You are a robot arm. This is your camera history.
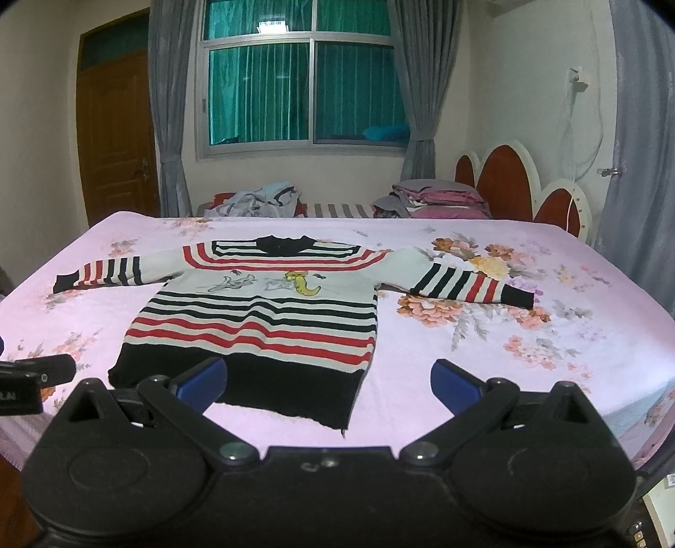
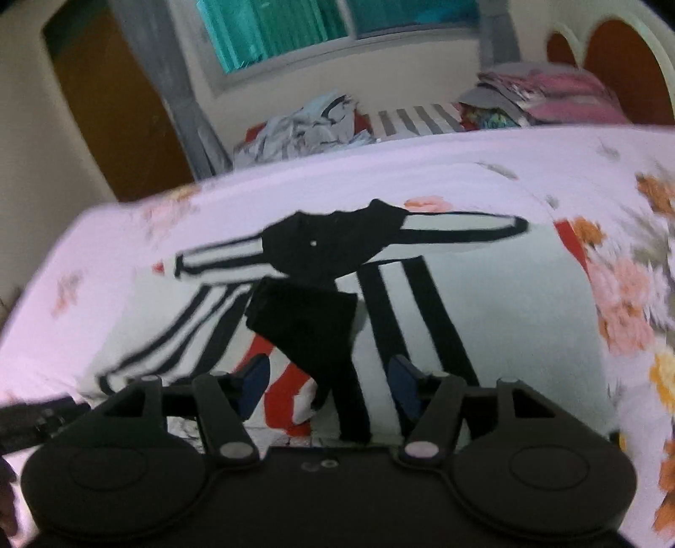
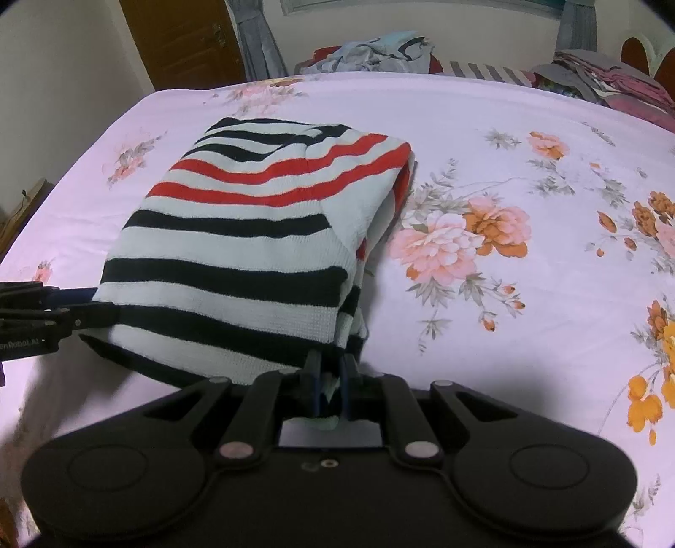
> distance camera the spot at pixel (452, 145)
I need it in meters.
approx. 0.31 metres
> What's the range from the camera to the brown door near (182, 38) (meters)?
approx. 1.42 metres
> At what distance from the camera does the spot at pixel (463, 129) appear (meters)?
approx. 0.33 metres
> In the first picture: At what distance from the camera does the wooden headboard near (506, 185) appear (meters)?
approx. 1.60 metres
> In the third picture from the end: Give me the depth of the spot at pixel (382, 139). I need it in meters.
approx. 2.25 metres
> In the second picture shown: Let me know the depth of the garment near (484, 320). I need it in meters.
approx. 0.20 metres
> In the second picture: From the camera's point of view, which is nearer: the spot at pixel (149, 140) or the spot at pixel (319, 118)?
the spot at pixel (319, 118)
